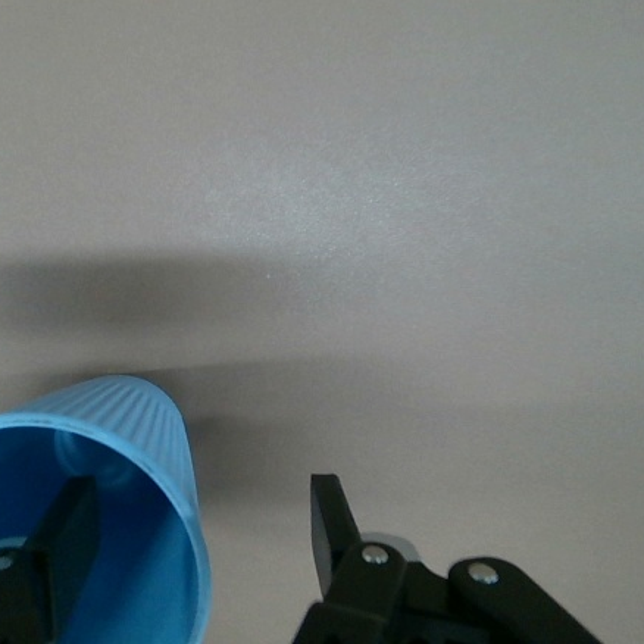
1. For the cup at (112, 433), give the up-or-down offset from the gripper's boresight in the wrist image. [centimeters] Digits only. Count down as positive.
-2.7
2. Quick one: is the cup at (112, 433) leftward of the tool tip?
Yes
